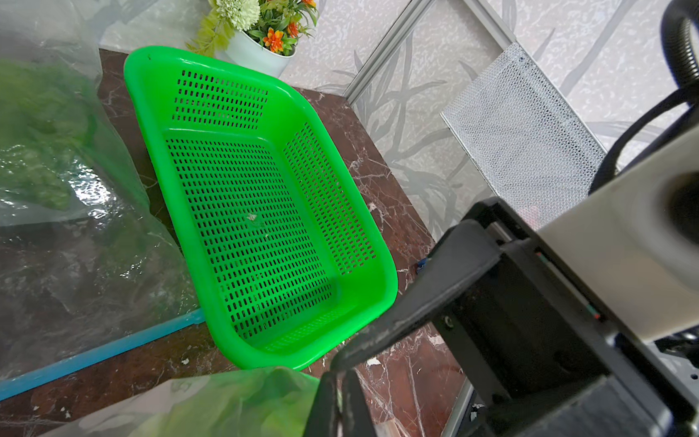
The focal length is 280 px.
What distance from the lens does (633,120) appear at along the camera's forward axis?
545mm

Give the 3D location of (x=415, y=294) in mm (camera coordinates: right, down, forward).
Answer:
(25, 27, 106)

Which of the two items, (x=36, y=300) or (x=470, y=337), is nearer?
(x=470, y=337)

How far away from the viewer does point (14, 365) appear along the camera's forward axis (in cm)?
20.3

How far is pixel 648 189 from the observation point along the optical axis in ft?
0.246

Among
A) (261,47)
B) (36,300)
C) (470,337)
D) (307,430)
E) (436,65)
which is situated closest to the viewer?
(307,430)

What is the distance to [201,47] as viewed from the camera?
388 millimetres

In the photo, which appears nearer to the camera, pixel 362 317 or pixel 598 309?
pixel 598 309

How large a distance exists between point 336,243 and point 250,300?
0.526ft

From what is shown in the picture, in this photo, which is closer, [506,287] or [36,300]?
[506,287]

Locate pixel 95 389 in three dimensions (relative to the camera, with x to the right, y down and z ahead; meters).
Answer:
(-0.213, 0.134, 0.224)

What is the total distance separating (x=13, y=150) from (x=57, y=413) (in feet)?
0.625

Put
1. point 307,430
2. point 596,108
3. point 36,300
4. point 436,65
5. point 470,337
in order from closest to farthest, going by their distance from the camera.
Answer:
point 307,430, point 470,337, point 36,300, point 596,108, point 436,65

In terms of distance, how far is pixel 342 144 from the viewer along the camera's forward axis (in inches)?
27.30

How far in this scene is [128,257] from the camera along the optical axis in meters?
0.284

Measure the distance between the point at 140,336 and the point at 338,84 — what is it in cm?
75.6

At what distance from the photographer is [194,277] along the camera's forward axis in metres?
0.230

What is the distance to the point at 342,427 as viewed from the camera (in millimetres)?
70

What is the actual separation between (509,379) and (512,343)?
0.69 inches

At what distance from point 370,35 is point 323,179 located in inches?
18.90

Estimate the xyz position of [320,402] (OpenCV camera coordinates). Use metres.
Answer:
(-0.008, 0.048, 0.076)

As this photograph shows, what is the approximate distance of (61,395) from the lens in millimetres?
211

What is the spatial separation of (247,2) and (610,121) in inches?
26.91
